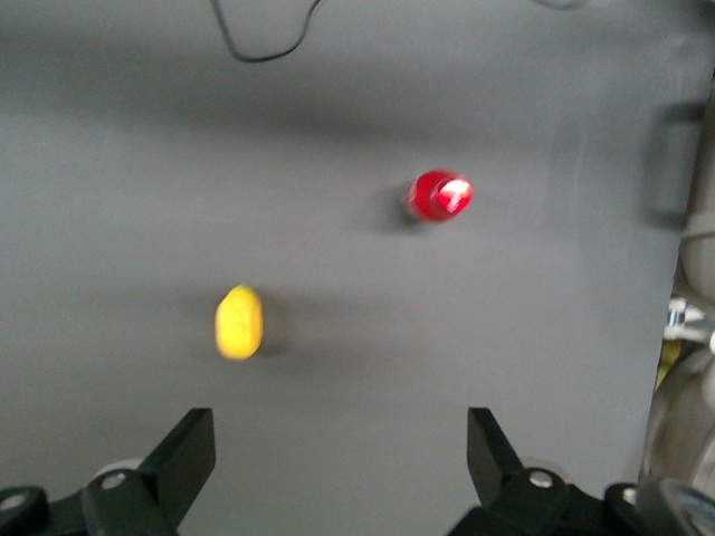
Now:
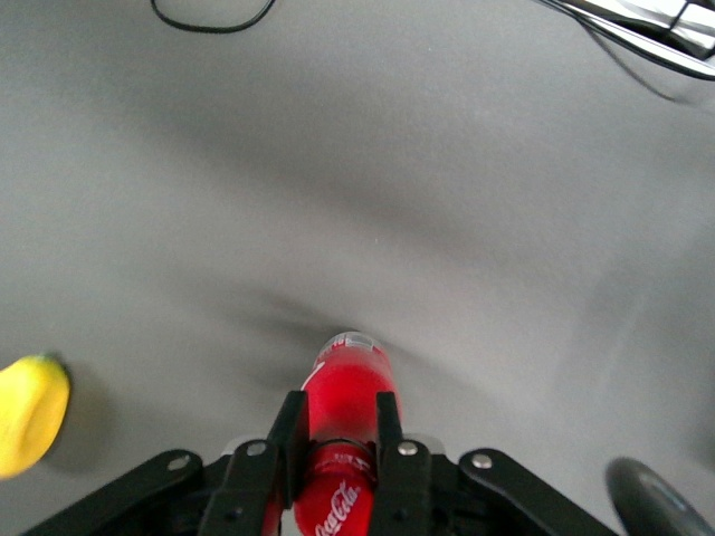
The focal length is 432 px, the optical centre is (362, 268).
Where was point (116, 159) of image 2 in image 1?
[243, 152]
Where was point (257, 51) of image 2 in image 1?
[307, 58]
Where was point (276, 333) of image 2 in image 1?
[372, 226]
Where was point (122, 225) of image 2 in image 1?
[259, 192]
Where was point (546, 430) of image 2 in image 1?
[550, 233]
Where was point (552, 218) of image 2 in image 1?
[515, 102]
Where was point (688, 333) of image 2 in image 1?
[618, 146]
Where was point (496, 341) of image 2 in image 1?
[504, 188]
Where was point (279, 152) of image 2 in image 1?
[340, 116]
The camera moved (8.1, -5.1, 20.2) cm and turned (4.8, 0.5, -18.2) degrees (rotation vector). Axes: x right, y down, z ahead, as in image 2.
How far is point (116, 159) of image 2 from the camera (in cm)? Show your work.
Match in image 1: (243, 152)
Lens distortion: small
Without the rotation = (243, 152) rotated by (-4.8, -0.5, 18.2) degrees = (277, 158)
Disparity in x = 277 - 116 = 161 px
Pixels from centre = 277 - 362 = -85 px
Depth = (focal length * move right - pixels from centre * move ahead) / disparity = (432 * 8.1 - (-85) * 20.2) / 161 = (3499.2 - (-1717)) / 161 = 5216.2 / 161 = 32.4 cm
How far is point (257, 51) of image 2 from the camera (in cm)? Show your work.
Match in image 1: (307, 58)
Lens distortion: small
Without the rotation = (307, 58) rotated by (-4.8, -0.5, 18.2) degrees = (366, 94)
Disparity in x = 366 - 257 = 109 px
Pixels from centre = 366 - 362 = 4 px
Depth = (focal length * move right - pixels from centre * move ahead) / disparity = (432 * 8.1 - 4 * 20.2) / 109 = (3499.2 - 80.8) / 109 = 3418.4 / 109 = 31.4 cm
